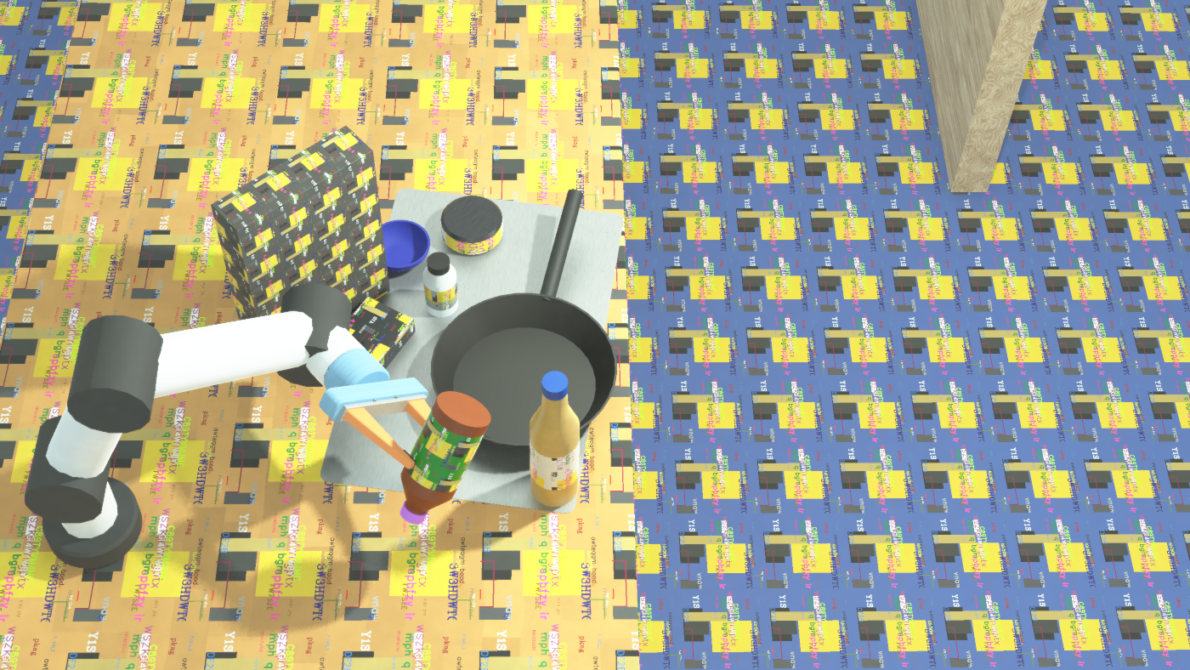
Question: How far does the bottle located at (x=554, y=445) sit from the box located at (x=381, y=330)? Answer in a sentence.
Answer: A straight line from the box located at (x=381, y=330) to the bottle located at (x=554, y=445) would be 0.36 meters long.

Question: I'm wondering how far the pan located at (x=527, y=347) is from the can located at (x=472, y=224). Answer in a sentence.
Answer: A straight line from the can located at (x=472, y=224) to the pan located at (x=527, y=347) would be 0.20 meters long.

Question: So how far away from us is the spot at (x=442, y=628) in this picture? Answer in a sentence.
Answer: The estimated depth of the spot at (x=442, y=628) from the camera is 2.04 meters.

Question: Give me the depth of the spot at (x=266, y=302). Answer in a sentence.
Answer: In this image, the depth of the spot at (x=266, y=302) is roughly 2.15 meters.

Question: When you look at this picture and think about how far things are from the camera, which would you say is nearer, the can located at (x=472, y=224) or the bottle located at (x=554, y=445)? Answer in a sentence.
Answer: Of the bottle located at (x=554, y=445) and the can located at (x=472, y=224), the one nearer the lens is the bottle.

Question: Work out how far the pan located at (x=527, y=347) is from the camera's viewpoint. Answer in a sentence.
Answer: The pan located at (x=527, y=347) lies at roughly 2.28 meters from the camera.

